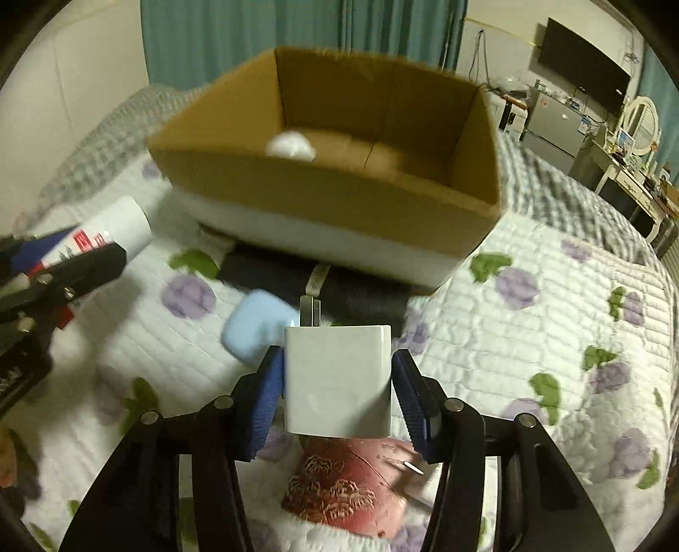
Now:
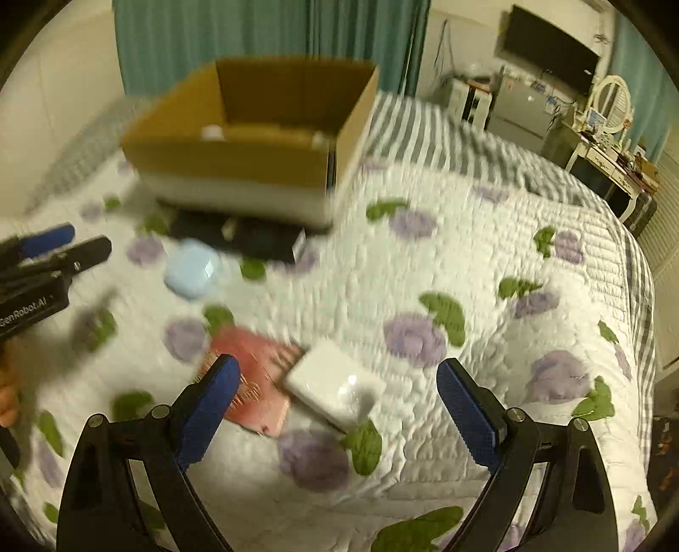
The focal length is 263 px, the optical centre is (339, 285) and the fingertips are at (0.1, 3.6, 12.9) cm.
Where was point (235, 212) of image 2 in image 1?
[319, 259]
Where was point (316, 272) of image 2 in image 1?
[429, 351]
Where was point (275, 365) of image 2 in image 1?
[390, 467]
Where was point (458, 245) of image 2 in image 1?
[556, 315]
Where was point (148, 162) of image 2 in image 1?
[191, 178]
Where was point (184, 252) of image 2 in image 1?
[250, 308]
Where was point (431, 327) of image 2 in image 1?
[537, 411]
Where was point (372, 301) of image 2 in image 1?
[490, 387]
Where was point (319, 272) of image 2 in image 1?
[432, 351]
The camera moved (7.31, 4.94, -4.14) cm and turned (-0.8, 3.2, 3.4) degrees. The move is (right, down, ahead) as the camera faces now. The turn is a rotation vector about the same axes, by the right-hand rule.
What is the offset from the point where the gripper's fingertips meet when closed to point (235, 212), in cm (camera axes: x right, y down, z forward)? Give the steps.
Same point in image 1: (319, 259)
Lens distortion: too large to triangulate
Depth ≈ 22.4 cm
Right of the camera ≈ -9.6 cm
Down from the camera ≈ -6.8 cm
From the fingertips = (right, down, depth) − fingertips = (-9.6, -6.8, 22.4) − (0.1, 3.6, 12.9) = (-9.7, -10.4, 9.5) cm
If I closed now, would that point be between the fingertips? no
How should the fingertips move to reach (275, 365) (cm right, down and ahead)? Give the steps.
Same point in image 1: (390, 467)
Lens distortion: too large to triangulate
Depth ≈ 16.7 cm
Right of the camera ≈ -4.3 cm
Down from the camera ≈ 5.4 cm
From the fingertips = (right, down, depth) − fingertips = (-4.3, 5.4, 16.7) − (0.1, 3.6, 12.9) = (-4.4, 1.8, 3.8) cm
If I closed now, would that point be between the fingertips? no
